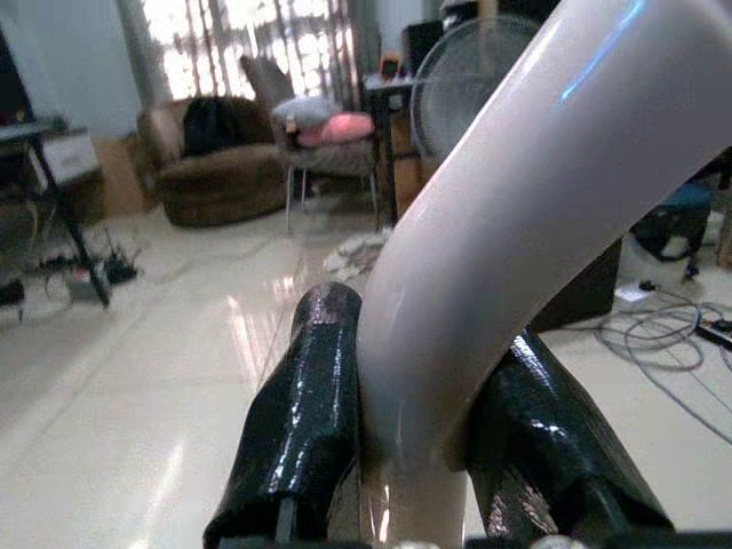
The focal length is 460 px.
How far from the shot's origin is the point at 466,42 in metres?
1.07

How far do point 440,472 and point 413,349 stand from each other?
26 mm

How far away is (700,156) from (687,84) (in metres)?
0.01

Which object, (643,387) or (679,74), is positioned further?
(643,387)

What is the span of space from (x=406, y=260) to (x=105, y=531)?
3.371ft

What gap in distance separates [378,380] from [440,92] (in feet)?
3.71

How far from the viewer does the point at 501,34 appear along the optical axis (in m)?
1.07

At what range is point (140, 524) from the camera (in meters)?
0.84

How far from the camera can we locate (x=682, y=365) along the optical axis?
1038 millimetres

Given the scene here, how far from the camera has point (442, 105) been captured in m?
1.11

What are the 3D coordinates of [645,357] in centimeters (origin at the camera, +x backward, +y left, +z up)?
(-107.5, -65.0, -20.4)

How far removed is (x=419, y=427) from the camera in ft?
0.22

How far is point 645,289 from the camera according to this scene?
1.28 m

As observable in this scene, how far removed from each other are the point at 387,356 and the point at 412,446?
16 millimetres

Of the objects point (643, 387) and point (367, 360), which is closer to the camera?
point (367, 360)

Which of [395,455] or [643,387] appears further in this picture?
[643,387]

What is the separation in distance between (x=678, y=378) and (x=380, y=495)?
1.17m

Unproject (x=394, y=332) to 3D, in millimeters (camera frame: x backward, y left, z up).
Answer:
(-64, -4, -9)

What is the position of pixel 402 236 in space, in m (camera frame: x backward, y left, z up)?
(-0.068, -0.005, 0.005)

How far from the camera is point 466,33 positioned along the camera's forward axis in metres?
1.07

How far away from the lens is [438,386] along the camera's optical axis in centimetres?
6.4
